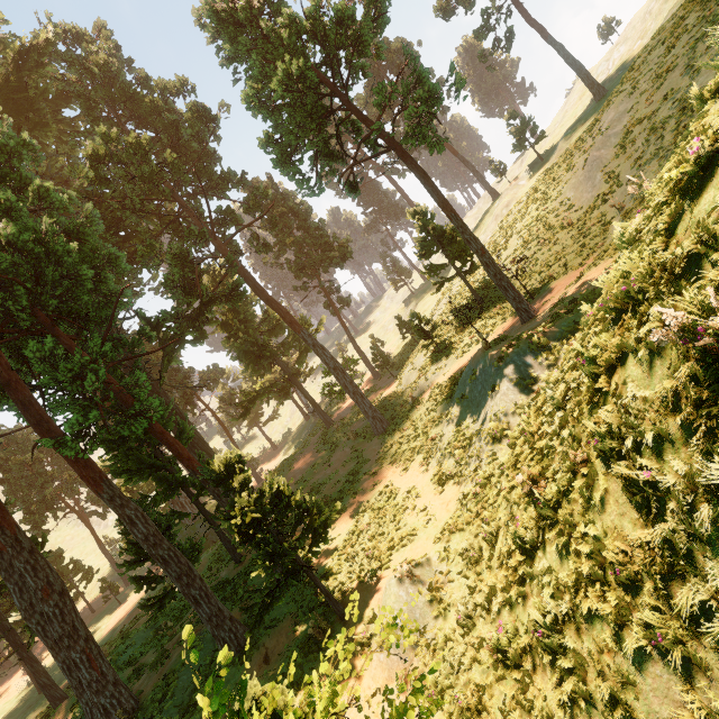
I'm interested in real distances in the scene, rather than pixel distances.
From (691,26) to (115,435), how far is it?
3719cm

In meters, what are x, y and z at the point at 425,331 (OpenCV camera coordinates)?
(4.69, -1.97, 25.67)

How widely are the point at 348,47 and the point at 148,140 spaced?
40.7 feet

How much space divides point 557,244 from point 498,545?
20640mm

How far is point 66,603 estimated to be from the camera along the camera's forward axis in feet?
40.4

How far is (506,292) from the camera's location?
55.9ft

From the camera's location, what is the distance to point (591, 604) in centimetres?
497

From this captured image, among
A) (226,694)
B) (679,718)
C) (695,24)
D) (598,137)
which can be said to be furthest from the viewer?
(598,137)

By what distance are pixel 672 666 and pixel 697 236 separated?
170 inches

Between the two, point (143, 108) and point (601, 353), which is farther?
point (143, 108)

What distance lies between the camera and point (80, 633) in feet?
40.1

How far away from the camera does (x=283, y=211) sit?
1364 inches

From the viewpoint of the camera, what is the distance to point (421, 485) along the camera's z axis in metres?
14.5

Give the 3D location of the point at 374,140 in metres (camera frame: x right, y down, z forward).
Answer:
(0.75, -10.74, 17.67)

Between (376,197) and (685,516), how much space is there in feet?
216

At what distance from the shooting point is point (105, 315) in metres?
16.0

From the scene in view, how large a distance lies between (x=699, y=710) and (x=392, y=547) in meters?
9.23

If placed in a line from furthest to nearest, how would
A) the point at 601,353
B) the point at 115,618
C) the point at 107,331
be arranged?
the point at 115,618 → the point at 107,331 → the point at 601,353

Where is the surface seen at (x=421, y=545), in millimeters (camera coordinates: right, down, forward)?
(1942, 5790, 11195)

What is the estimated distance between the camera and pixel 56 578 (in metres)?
12.4

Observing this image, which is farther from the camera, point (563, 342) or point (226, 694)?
point (563, 342)

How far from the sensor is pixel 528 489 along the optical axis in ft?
22.6

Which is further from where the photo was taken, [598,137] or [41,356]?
[598,137]
